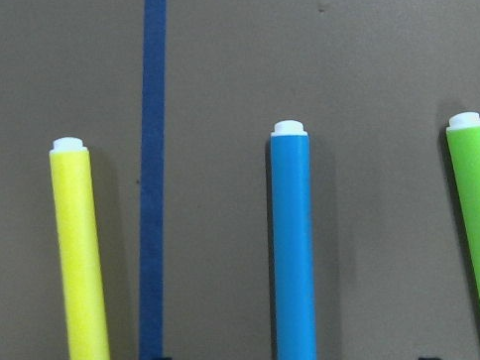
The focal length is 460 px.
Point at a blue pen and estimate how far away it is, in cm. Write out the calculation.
Location: (289, 139)
Edges: (273, 240), (310, 239)
Apparent span = √((310 − 273)² + (240 − 239)²) = 37 px
Actual span ≈ 1.5 cm
Distance = focal length × actual span / apparent span = 460 × 1.5 / 37 = 18.6 cm
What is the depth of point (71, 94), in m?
0.20
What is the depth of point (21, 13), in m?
0.21
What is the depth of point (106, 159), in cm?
19.8
